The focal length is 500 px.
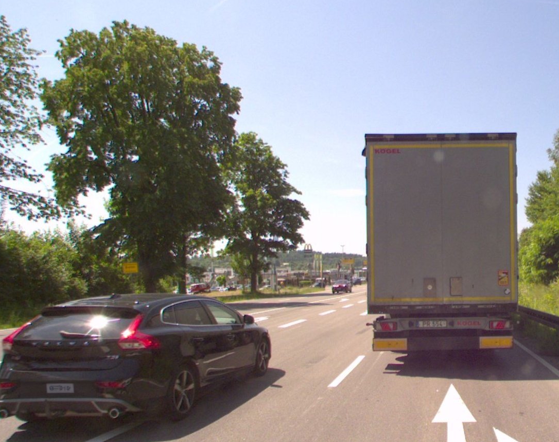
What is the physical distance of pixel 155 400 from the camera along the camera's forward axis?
5.59 m

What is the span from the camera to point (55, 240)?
38.2 metres

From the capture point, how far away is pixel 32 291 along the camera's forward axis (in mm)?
31155

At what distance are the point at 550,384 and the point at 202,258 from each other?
188ft

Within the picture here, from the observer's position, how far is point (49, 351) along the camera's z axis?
16.0ft

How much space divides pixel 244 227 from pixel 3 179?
30.1 meters

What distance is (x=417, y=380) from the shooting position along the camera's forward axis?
7.16 meters

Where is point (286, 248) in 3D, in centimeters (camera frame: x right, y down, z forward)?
(140, 334, 6339)

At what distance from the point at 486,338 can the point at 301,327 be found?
9.61 m

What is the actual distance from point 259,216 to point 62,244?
2386 centimetres

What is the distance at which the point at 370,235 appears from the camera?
815 centimetres

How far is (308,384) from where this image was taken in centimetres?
747

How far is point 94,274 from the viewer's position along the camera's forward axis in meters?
40.1

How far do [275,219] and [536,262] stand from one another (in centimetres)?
3855

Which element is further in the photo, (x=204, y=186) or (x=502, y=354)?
(x=204, y=186)

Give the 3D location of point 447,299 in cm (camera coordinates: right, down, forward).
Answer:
(276, 125, 786)

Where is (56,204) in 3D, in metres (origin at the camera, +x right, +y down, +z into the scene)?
(-10.78, -0.61, 31.34)

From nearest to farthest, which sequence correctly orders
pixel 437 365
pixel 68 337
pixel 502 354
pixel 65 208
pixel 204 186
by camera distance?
pixel 68 337, pixel 437 365, pixel 502 354, pixel 65 208, pixel 204 186

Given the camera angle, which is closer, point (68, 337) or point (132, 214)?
point (68, 337)

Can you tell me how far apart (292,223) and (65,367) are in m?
52.0

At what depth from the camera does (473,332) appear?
8455mm

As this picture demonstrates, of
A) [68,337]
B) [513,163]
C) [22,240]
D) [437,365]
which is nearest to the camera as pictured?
[68,337]

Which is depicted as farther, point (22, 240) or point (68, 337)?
point (22, 240)
